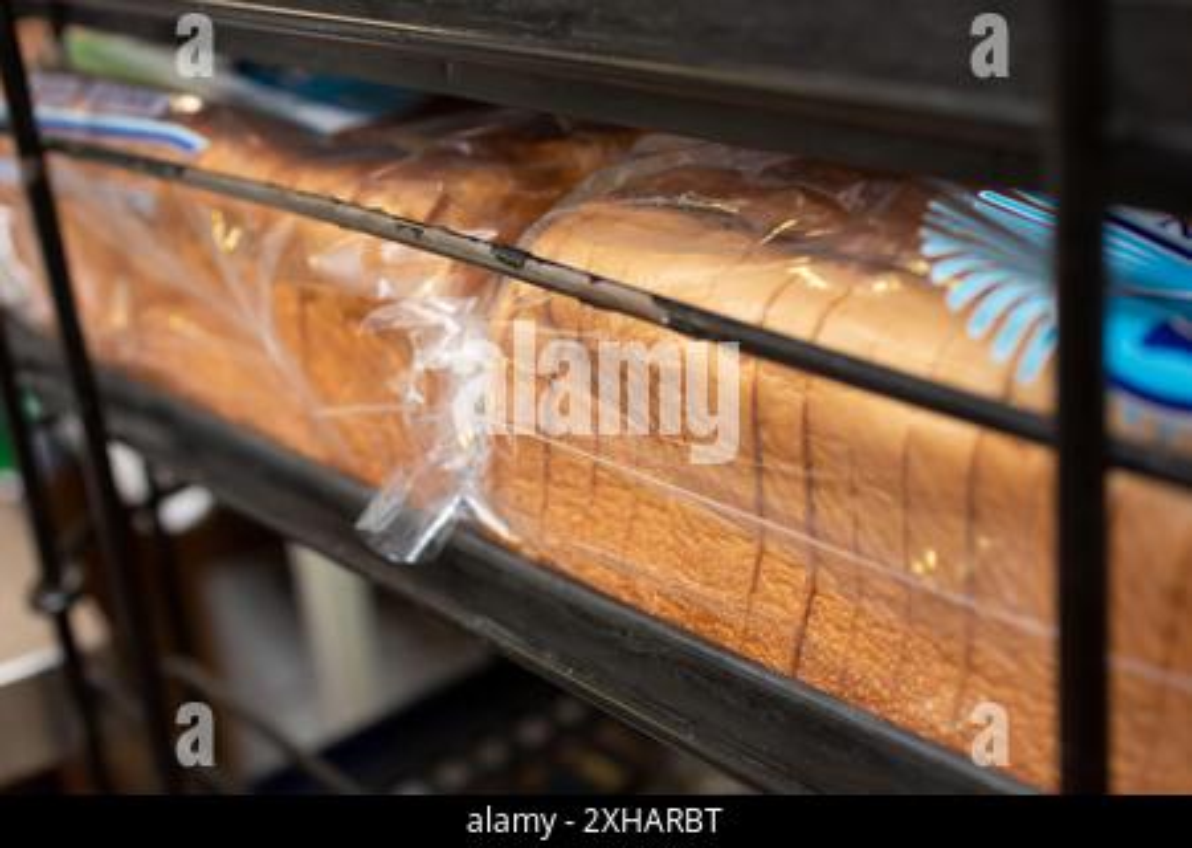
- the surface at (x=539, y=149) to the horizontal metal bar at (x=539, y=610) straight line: 6 inches
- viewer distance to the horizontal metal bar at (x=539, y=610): 27 inches
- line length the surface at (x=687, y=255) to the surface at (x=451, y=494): 5 inches
